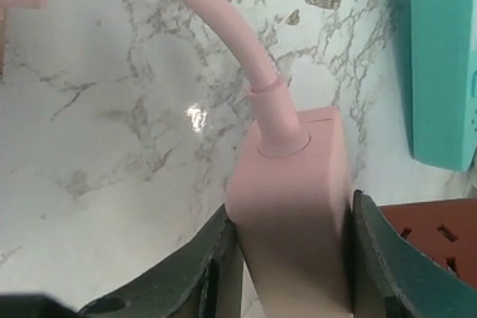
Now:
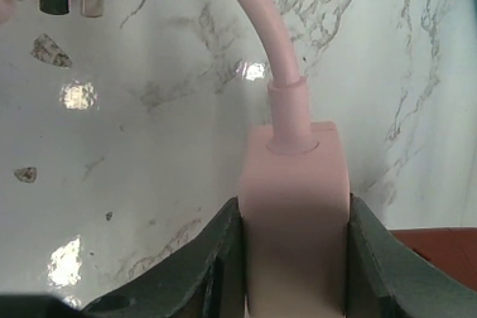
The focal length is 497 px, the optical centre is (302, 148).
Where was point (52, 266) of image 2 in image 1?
out of view
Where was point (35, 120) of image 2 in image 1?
out of view
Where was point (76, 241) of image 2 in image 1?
out of view
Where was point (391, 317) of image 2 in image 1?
on the gripper
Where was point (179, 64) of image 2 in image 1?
[109, 154]
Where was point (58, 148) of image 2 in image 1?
out of view
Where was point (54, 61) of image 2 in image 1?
out of view
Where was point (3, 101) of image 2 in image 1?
out of view
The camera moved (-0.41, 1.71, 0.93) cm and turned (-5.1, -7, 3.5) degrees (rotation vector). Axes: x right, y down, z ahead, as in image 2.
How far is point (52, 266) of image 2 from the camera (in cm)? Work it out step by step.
In image 1: out of view, so can't triangulate
Depth ≈ 14.3 cm
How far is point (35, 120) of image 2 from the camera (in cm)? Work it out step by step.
In image 1: out of view, so can't triangulate
Depth ≈ 13.2 cm
